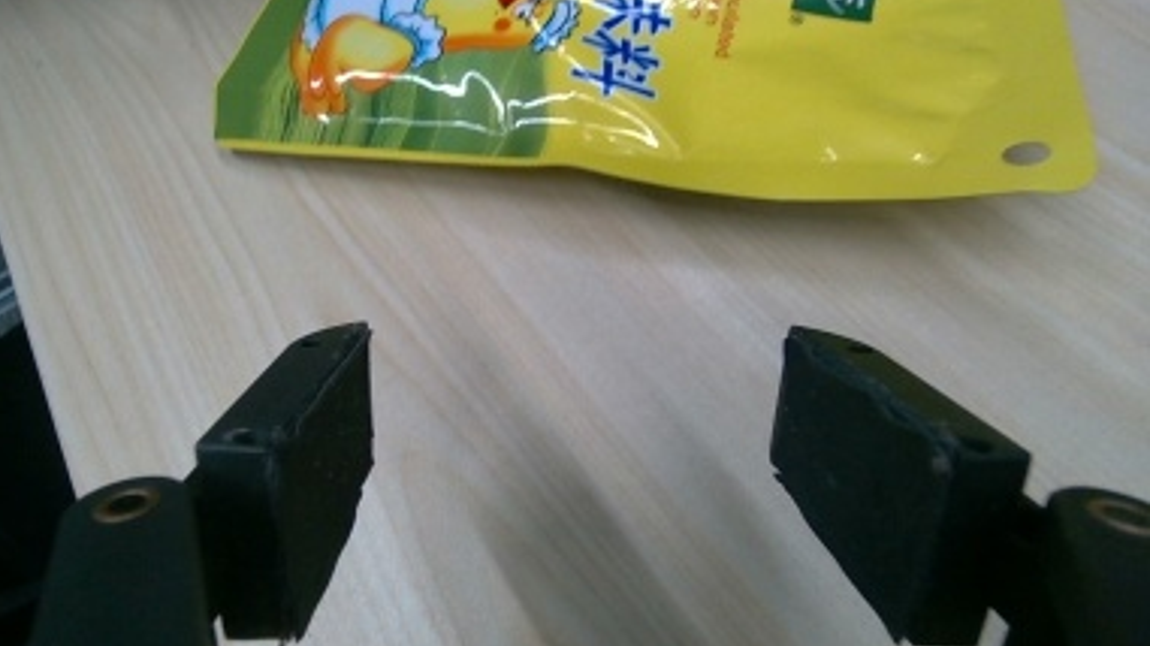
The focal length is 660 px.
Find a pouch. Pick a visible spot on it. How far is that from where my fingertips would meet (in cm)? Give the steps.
Where the fingertips would meet: at (561, 355), depth: about 11.2 cm
Pouch: at (671, 67), depth: about 15.3 cm
Forward = object depth - fingertip depth = 15.3 - 11.2 = 4.1 cm
Right of the fingertips: about 2.9 cm
Down from the fingertips: about -6.5 cm
Straight-line distance = sqrt(forward^2 + right^2 + down^2) = sqrt(4.1^2 + 2.9^2 + (-6.5)^2) = 8.2 cm
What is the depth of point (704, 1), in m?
0.159
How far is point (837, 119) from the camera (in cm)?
14.4
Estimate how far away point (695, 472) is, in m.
0.127
